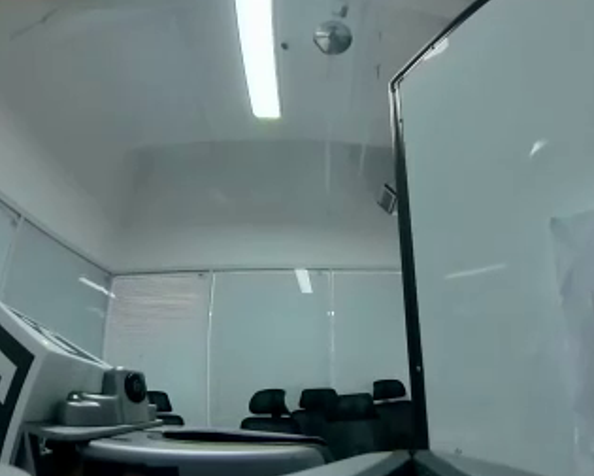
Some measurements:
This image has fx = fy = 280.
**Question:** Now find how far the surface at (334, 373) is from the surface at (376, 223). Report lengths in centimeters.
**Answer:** Roughly 161.0 centimeters in a straight line.

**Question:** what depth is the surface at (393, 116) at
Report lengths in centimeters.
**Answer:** Roughly 42.6 centimeters from the viewpoint.

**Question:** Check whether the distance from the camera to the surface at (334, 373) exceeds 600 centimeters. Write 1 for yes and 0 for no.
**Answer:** 0

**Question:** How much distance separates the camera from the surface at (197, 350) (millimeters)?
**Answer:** Its depth is about 2665 millimeters.

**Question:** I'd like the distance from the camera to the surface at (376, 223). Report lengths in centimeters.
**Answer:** Roughly 304.1 centimeters from the viewpoint.

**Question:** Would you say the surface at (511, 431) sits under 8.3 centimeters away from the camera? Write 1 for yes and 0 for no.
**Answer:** 0

